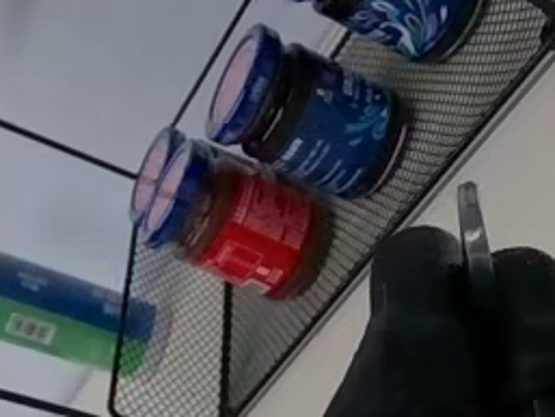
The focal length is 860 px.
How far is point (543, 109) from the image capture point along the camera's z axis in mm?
307

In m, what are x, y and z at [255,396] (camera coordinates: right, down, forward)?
(-0.010, 0.098, 0.444)

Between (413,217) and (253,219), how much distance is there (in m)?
0.088

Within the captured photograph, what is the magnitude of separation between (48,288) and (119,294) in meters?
0.051

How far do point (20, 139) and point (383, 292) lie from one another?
1.869 ft

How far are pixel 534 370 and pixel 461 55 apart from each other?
1.074 feet

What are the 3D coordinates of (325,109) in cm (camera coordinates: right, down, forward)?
(2.2, -4.4, 37.9)

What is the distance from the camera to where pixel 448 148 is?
350mm

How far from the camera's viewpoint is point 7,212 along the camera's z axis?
66.4 centimetres

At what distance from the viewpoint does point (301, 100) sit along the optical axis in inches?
14.82

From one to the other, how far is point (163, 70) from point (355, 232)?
229mm

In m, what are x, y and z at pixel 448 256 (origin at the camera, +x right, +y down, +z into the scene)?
(0.018, 0.005, 0.085)

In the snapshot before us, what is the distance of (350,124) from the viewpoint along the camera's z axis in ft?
1.254

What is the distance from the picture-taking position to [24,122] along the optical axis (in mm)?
606

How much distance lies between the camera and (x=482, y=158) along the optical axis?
13.04 inches

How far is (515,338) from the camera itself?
7.5 cm

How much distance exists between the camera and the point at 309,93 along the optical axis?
37.7 cm
